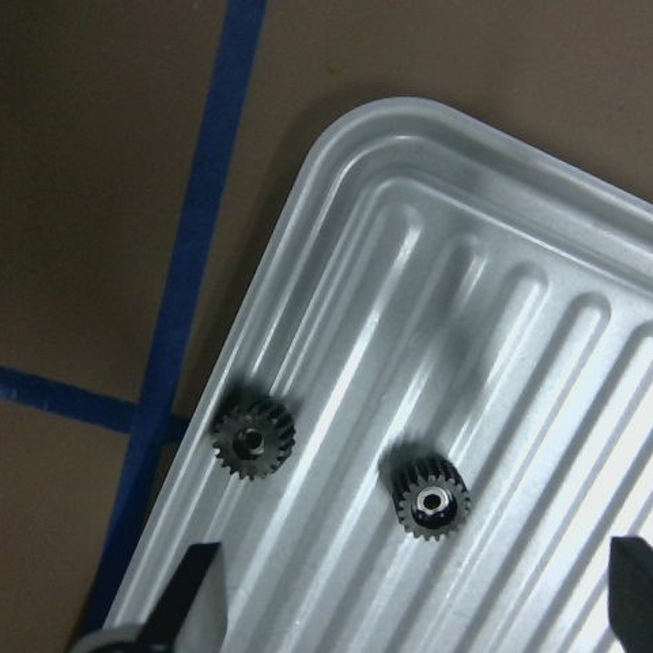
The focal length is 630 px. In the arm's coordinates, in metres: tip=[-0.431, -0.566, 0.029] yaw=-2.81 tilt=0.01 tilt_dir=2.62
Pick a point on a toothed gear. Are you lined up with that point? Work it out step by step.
Toothed gear: at (252, 442)
Spot straight below the gripper: (407, 524)
Gap right in the picture ≈ -0.043 m
Gap up in the picture ≈ 0.023 m
Picture right, in the arm's axes = (cos(yaw), sin(yaw)) = (cos(-2.81), sin(-2.81)) = (-0.946, -0.326)
Picture up, in the arm's axes = (-sin(yaw), cos(yaw)) = (0.326, -0.946)
Move = gap right × picture right + gap up × picture up = -0.043 × (-0.946, -0.326) + 0.023 × (0.326, -0.946) = (0.048, -0.008) m
Goal = tip + move = (-0.431, -0.566) + (0.048, -0.008) = (-0.383, -0.574) m
Length of the move = √(0.048² + (-0.008)²) = 0.049 m
Lined up (within 0.02 m)? 0.049 ≥ 0.02, so no
